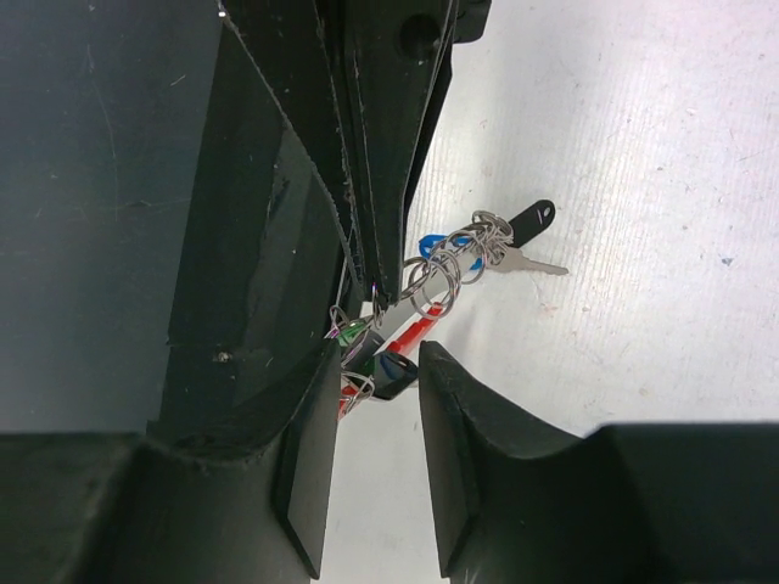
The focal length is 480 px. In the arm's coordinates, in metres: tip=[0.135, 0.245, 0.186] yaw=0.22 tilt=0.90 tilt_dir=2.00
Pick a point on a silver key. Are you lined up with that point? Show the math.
Silver key: pixel (515, 262)
Where the gripper would land if it went straight down: (450, 319)
Offset right in the picture ≈ 0.042 m
Offset up in the picture ≈ 0.039 m
Picture right, in the arm's axes = (cos(yaw), sin(yaw)) = (cos(0.22), sin(0.22)) = (0.976, 0.218)
Picture up, in the arm's axes = (-sin(yaw), cos(yaw)) = (-0.218, 0.976)
Move = offset right × picture right + offset up × picture up = 0.042 × (0.976, 0.218) + 0.039 × (-0.218, 0.976) = (0.032, 0.047) m
Goal = tip + move = (0.135, 0.245) + (0.032, 0.047) = (0.167, 0.292) m
Distance to move = √(0.032² + 0.047²) = 0.057 m
Lined up (within 0.02 m)? 0.057 ≥ 0.02, so no
